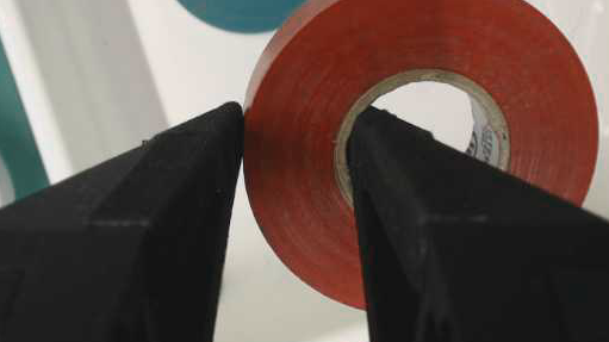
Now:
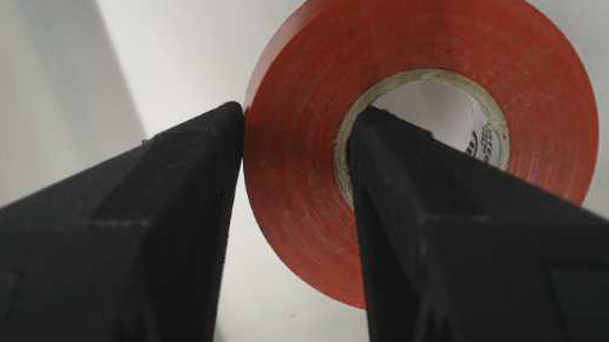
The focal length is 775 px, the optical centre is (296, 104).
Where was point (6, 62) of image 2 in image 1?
[92, 91]
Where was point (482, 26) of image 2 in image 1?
moved
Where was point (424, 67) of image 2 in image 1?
moved
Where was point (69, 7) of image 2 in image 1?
[128, 59]
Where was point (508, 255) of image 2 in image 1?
on the gripper
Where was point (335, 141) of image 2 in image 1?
moved
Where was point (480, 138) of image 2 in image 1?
moved
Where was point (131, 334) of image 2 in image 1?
on the gripper
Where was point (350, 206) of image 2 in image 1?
moved
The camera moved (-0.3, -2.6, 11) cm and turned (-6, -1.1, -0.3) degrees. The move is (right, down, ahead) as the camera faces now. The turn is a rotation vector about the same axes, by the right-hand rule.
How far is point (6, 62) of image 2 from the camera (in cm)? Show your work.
Same point in image 1: (92, 91)
Lens distortion: small
Corrected for the turn = (92, 91) rotated by (6, 1.1, 0.3) degrees = (107, 9)
Disparity in x = 107 - 6 = 101 px
Pixels from centre = 107 - 296 = -189 px
Depth = (focal length · move right - pixels from centre · move ahead) / disparity = (775 · (-0.3) - (-189) · 11) / 101 = (-232.5 - (-2079)) / 101 = 1846.5 / 101 = 18.3 cm
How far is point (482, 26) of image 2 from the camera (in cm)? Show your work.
Same point in image 1: it moved, so can't triangulate
Depth by eye ≈ 13.9 cm
